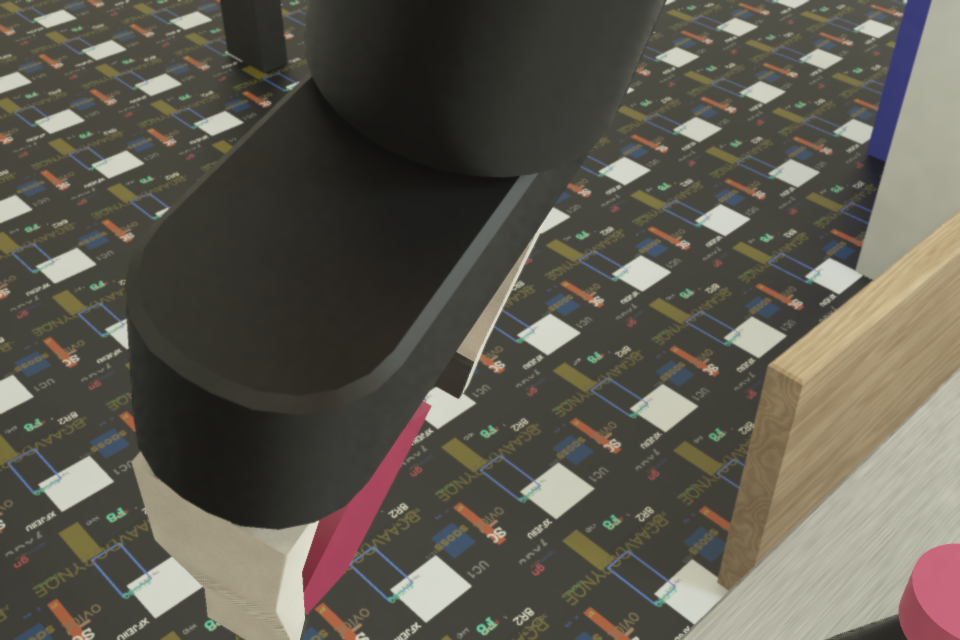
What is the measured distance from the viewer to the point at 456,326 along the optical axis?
0.584 feet

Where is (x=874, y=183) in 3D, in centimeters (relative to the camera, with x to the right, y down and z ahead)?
(87.8, -30.4, 242.9)

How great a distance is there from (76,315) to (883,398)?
56.29 inches

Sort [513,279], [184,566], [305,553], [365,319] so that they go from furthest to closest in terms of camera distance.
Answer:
1. [513,279]
2. [184,566]
3. [305,553]
4. [365,319]

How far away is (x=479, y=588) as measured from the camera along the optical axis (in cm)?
158.2

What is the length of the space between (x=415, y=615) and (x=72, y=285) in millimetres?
1031

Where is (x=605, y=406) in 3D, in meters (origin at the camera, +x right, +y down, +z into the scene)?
(0.216, 0.149, 1.875)

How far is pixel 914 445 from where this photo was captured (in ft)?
1.918

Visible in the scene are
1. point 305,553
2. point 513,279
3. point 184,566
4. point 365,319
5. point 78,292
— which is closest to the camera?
point 365,319

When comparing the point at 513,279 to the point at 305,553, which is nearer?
the point at 305,553

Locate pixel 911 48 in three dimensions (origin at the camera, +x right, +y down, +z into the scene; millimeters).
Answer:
(919, -578, 2326)

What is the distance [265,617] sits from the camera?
0.749 feet

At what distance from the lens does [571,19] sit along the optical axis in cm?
14.4

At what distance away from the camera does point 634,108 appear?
8.810 feet

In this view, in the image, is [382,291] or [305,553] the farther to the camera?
[305,553]

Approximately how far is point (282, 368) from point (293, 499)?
1.07 inches

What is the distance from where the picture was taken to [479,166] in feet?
0.537

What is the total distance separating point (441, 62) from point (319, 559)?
170 millimetres

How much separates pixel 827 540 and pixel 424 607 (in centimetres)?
109.4

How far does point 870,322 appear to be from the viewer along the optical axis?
54.17 inches

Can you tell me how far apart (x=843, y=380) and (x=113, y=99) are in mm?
1994

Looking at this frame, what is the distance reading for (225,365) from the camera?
5.51 inches
